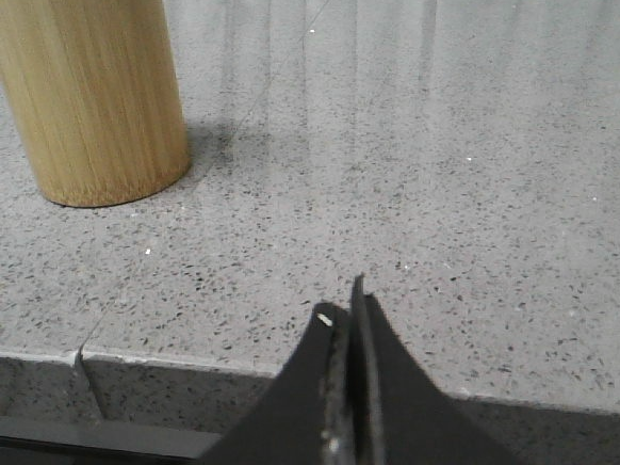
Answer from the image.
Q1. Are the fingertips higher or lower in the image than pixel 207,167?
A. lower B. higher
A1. A.

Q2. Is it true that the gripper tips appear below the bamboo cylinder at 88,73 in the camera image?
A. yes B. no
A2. A.

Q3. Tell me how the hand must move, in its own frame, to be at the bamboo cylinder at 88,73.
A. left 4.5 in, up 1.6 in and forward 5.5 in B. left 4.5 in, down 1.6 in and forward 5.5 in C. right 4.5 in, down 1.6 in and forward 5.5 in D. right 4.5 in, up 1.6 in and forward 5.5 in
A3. A.

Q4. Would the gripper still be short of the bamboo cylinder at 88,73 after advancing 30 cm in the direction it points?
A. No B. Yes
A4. A.

